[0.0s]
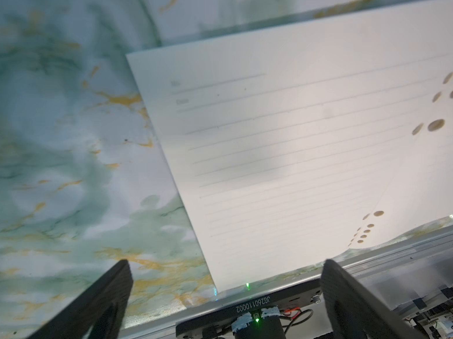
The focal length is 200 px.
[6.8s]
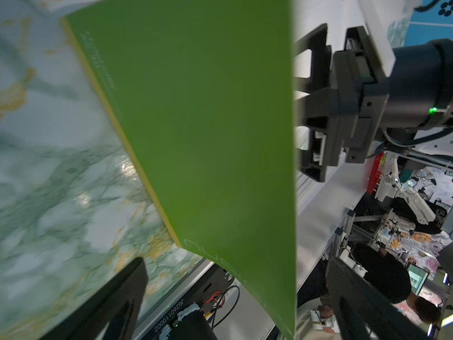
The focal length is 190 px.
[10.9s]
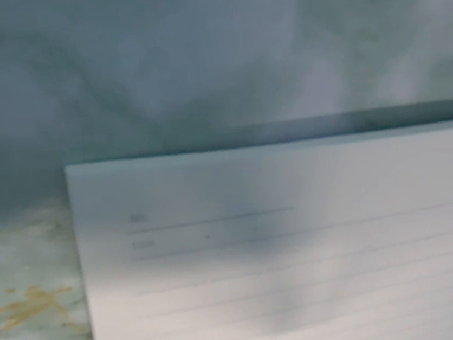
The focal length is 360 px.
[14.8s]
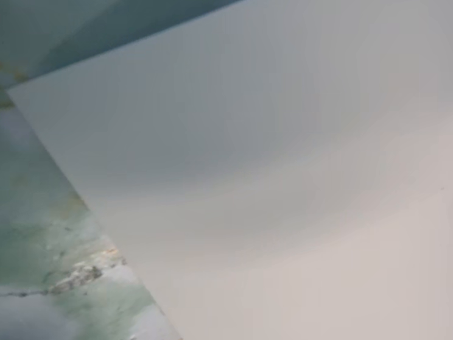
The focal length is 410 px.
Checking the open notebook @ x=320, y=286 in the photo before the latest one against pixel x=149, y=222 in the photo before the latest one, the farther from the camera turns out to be the open notebook @ x=320, y=286 in the photo before the latest one.
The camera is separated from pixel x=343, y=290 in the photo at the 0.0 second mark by 80 mm.
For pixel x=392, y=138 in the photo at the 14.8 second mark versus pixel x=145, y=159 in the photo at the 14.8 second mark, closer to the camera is pixel x=145, y=159 in the photo at the 14.8 second mark.
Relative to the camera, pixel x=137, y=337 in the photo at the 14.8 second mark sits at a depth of 115 mm.
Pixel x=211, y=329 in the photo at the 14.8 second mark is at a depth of 123 mm.
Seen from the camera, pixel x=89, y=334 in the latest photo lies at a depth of 109 mm.
